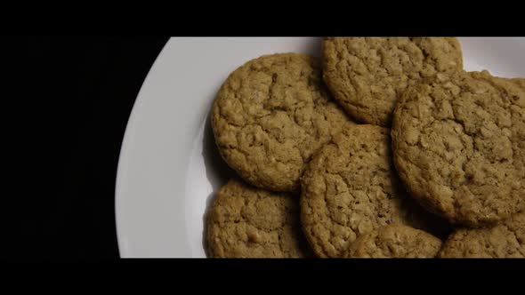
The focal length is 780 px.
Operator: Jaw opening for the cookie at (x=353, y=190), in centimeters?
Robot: The cookie at (x=353, y=190): about 7.2 cm.
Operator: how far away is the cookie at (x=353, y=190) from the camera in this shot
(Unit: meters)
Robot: I'd say 0.394 m.
